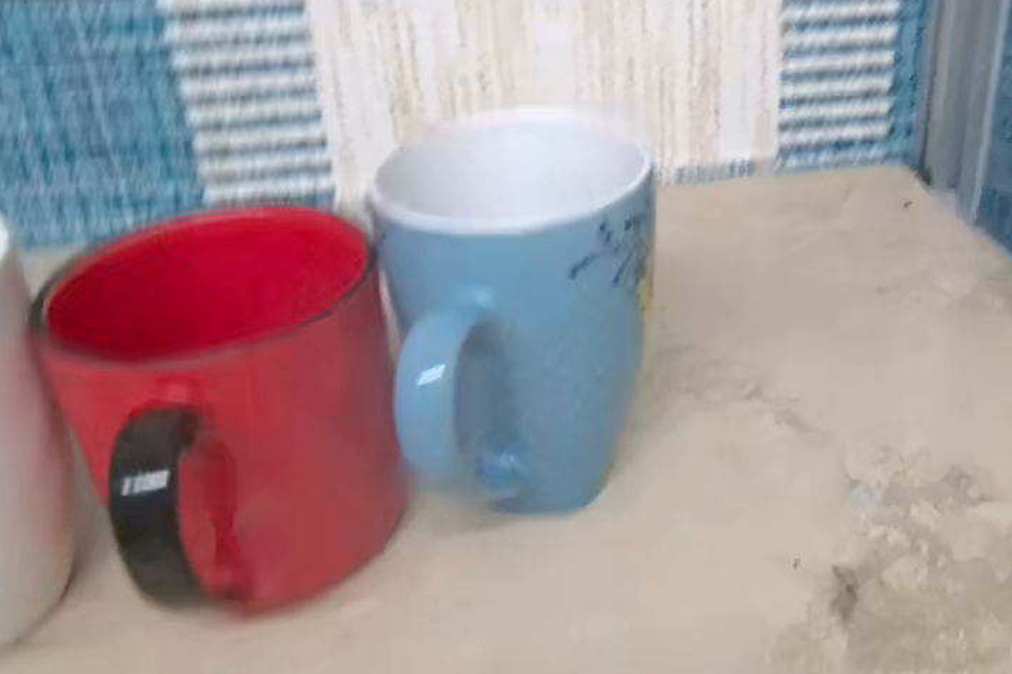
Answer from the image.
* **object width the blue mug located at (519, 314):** 7.1 centimeters
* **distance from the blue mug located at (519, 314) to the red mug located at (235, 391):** 7.2 centimeters
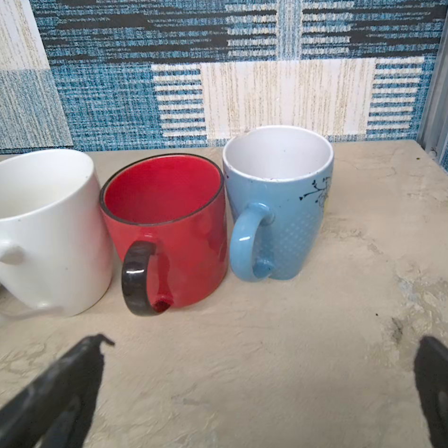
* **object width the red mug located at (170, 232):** 7.5 centimeters
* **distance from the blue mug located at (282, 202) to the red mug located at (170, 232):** 7.4 centimeters
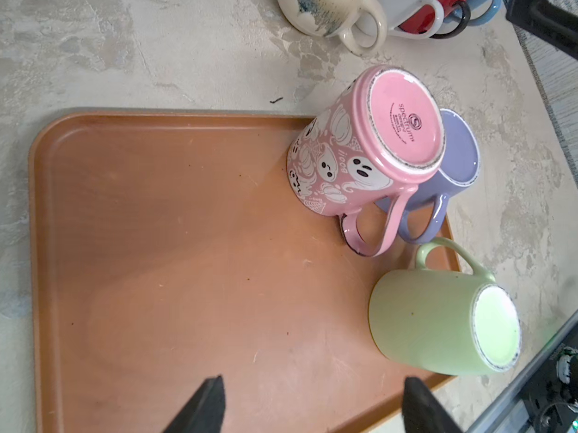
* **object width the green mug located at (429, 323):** 11.0 centimeters
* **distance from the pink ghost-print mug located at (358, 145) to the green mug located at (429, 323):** 14.6 centimeters
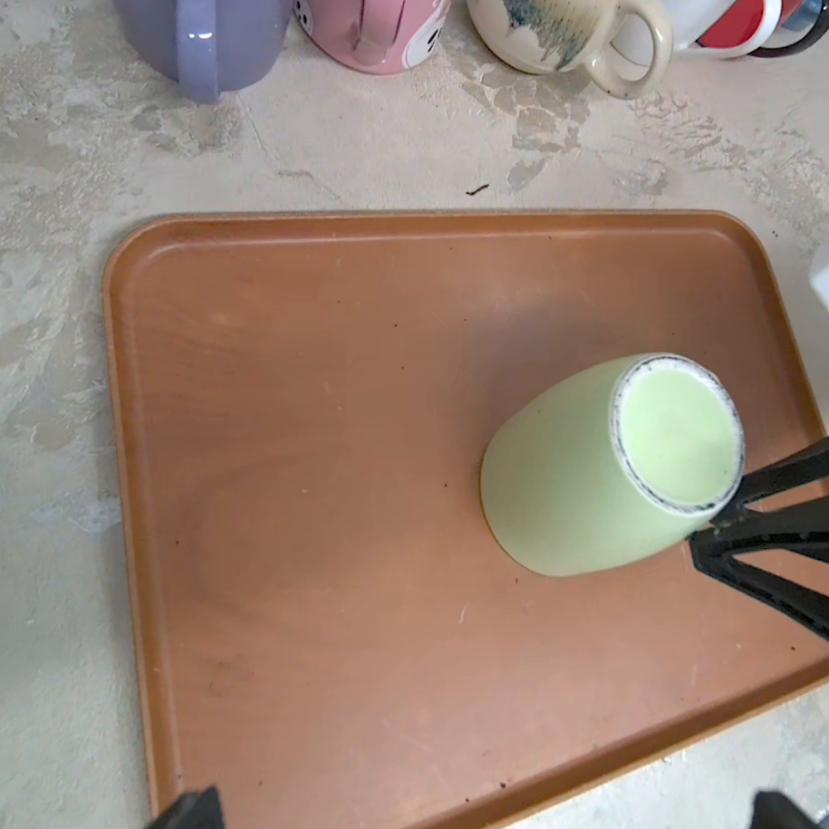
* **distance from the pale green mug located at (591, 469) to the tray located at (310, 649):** 13.7 centimeters
